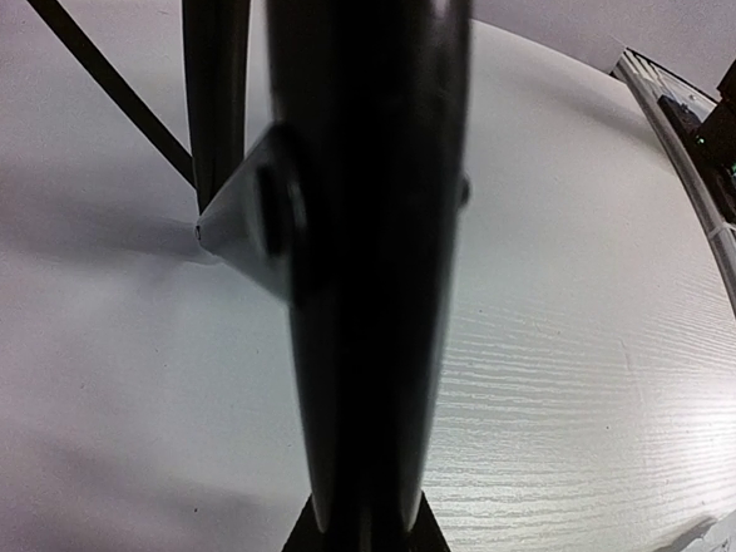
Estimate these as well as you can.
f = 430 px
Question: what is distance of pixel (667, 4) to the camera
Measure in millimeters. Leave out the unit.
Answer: 374

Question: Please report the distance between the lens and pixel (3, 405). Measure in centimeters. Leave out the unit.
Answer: 12.6

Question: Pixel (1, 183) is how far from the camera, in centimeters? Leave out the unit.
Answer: 17.8

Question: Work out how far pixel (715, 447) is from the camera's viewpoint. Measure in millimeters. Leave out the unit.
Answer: 188

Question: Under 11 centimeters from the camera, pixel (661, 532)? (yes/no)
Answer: No

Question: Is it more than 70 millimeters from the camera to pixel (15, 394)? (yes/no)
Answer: Yes

